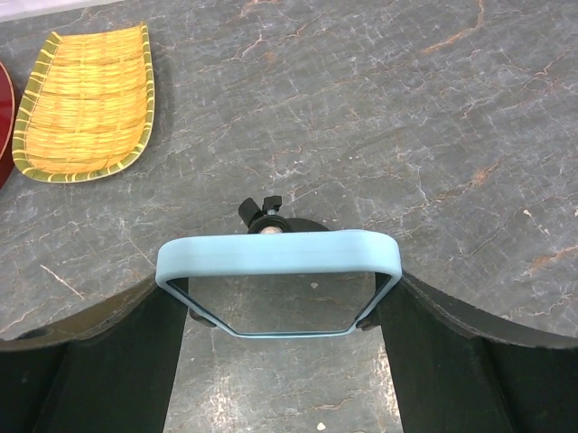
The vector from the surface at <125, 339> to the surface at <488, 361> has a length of 3.2 inches.
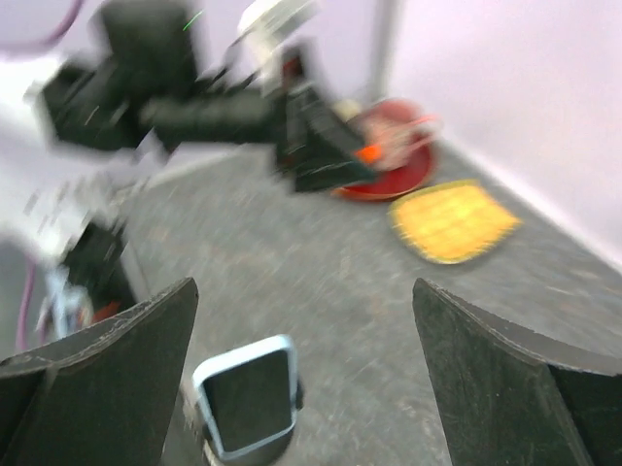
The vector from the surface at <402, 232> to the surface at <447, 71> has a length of 16.6 inches.
